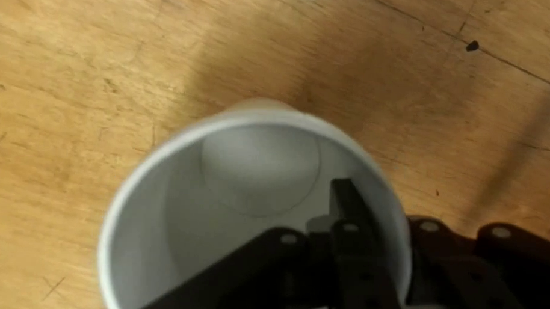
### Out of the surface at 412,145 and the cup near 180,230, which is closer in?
The cup near 180,230.

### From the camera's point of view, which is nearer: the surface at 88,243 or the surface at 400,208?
The surface at 400,208.

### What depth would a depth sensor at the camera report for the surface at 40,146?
226 millimeters.

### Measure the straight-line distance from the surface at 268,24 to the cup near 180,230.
106 millimeters.

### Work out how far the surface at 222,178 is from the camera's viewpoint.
224 millimeters.

